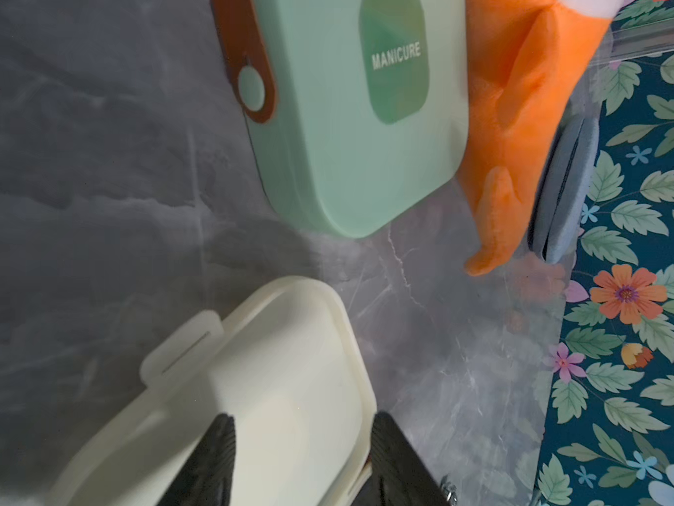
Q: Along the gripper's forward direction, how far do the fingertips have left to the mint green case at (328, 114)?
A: 43 millimeters
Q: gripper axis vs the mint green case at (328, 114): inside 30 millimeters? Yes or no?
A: no
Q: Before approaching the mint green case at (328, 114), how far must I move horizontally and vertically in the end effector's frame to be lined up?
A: right 5 millimeters and up 75 millimeters
